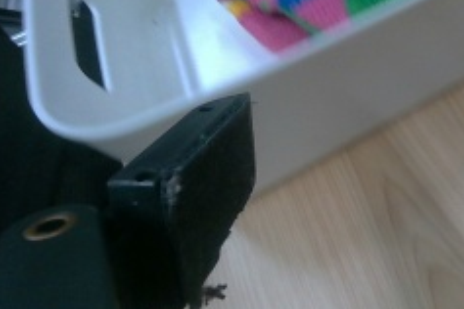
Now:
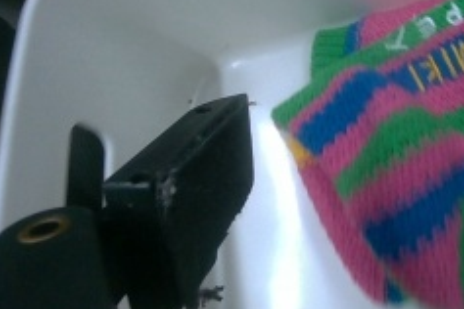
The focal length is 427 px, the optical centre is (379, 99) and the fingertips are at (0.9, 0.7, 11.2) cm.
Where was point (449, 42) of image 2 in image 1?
out of view
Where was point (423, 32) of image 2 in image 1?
out of view
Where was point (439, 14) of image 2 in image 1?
out of view
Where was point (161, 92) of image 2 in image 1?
[137, 16]
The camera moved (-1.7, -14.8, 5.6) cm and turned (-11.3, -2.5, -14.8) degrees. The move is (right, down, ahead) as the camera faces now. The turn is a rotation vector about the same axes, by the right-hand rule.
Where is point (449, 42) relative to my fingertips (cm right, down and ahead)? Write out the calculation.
In image 1: out of view, so can't triangulate
Depth by eye ≈ 19.1 cm
Right of the camera = (x - centre x) · depth / focal length = (449 - 379) · 19.1 / 427 = 3.1 cm
Down from the camera = (y - centre y) · depth / focal length = (42 - 99) · 19.1 / 427 = -2.5 cm
From the fingertips = (right, down, depth) - fingertips = (3.1, -2.5, 19.1) - (0.9, 0.7, 11.2) = (2.2, -3.2, 7.9) cm
Between the fingers? no
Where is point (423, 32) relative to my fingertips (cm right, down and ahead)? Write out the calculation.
In image 1: out of view, so can't triangulate
Depth by eye ≈ 19.3 cm
Right of the camera = (x - centre x) · depth / focal length = (423 - 379) · 19.3 / 427 = 2.0 cm
Down from the camera = (y - centre y) · depth / focal length = (32 - 99) · 19.3 / 427 = -3.0 cm
From the fingertips = (right, down, depth) - fingertips = (2.0, -3.0, 19.3) - (0.9, 0.7, 11.2) = (1.1, -3.7, 8.1) cm
Between the fingers? no
